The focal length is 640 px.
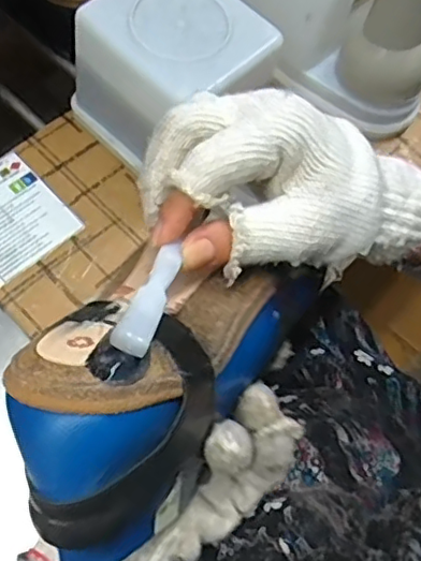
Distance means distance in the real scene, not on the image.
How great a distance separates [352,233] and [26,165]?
0.275 metres

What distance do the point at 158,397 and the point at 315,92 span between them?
374 millimetres

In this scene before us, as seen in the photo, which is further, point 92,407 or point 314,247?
point 314,247

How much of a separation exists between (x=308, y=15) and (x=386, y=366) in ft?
1.007

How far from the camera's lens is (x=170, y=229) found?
270 mm

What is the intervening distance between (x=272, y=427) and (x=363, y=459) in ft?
0.605

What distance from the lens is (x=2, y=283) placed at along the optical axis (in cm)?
42.6

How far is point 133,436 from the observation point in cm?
21.7

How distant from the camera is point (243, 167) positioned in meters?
0.266

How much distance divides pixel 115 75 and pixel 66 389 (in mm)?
275

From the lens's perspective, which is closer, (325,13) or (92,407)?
(92,407)

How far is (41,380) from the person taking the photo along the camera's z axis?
0.681 ft

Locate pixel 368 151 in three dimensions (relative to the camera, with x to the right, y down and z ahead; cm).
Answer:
(7.0, -5.7, 29.5)

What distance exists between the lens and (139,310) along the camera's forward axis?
0.731 feet

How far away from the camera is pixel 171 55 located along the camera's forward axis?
1.327ft

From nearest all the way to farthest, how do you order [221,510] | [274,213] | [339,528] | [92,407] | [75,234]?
[92,407] < [274,213] < [221,510] < [339,528] < [75,234]

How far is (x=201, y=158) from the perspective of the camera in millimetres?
264

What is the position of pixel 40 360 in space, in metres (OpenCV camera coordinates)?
(-0.059, 0.028, 0.216)

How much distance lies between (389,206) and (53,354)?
6.77 inches

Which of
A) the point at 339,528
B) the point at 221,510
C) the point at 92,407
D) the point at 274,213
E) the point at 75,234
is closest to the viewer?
the point at 92,407

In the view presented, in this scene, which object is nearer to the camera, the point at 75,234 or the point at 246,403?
the point at 246,403

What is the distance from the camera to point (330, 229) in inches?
11.31

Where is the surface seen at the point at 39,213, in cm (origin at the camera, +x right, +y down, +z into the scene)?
(-12.5, -4.8, 45.4)
